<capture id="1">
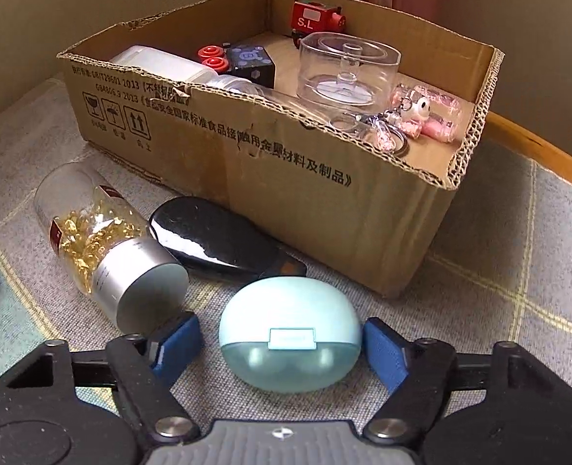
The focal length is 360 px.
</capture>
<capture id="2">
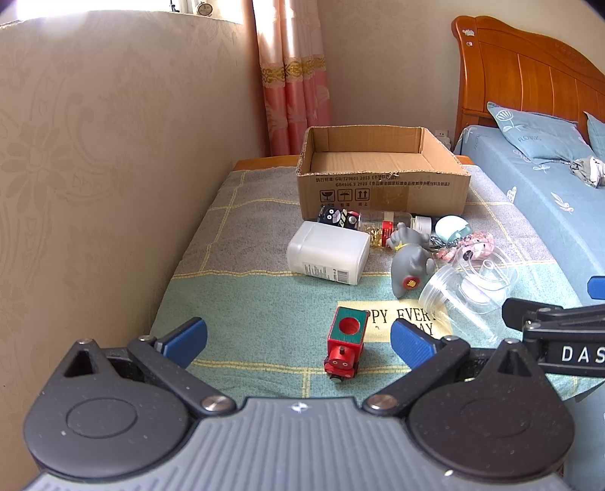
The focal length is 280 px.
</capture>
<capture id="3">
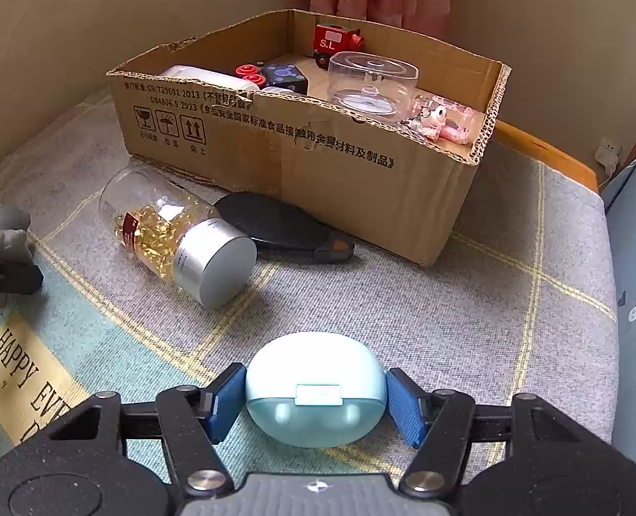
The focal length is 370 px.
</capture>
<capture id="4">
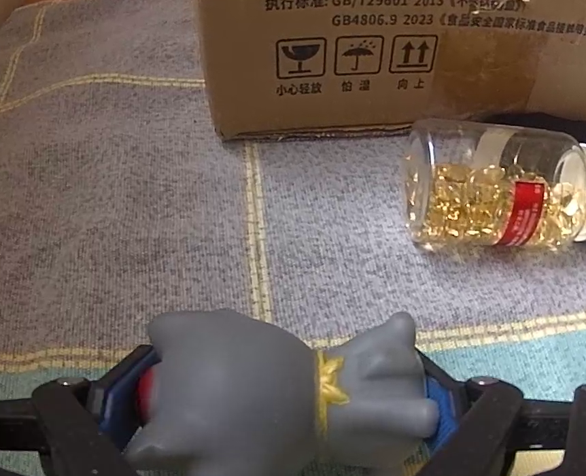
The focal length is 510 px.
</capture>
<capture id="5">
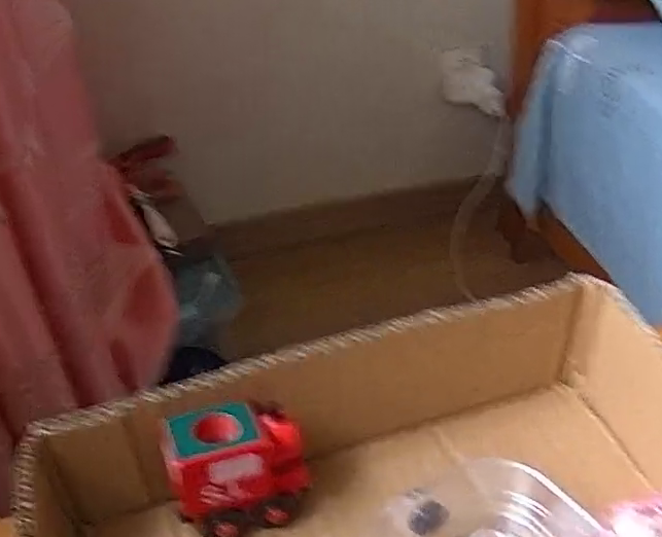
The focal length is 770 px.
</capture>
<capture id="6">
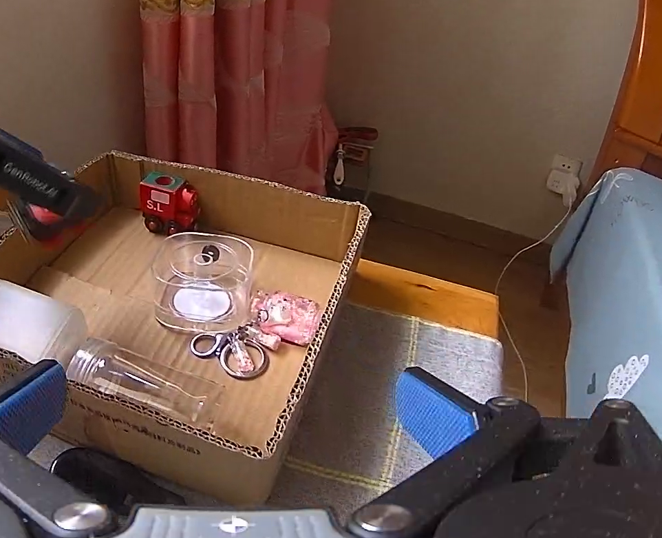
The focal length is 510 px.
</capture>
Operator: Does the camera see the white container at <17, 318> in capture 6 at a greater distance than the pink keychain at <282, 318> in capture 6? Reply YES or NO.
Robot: NO
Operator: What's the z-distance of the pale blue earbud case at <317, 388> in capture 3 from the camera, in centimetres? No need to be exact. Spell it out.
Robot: twelve centimetres
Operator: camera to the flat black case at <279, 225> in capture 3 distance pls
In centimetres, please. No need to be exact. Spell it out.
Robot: twenty-one centimetres
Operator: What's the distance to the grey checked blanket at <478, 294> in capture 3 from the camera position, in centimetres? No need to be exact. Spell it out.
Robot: twenty centimetres
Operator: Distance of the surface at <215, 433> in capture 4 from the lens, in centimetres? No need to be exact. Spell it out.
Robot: ten centimetres
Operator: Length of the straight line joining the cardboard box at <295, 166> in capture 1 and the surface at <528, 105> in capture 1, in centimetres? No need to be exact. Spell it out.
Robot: one hundred twenty-five centimetres
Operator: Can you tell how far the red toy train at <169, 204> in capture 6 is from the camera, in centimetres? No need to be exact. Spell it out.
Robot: forty-three centimetres
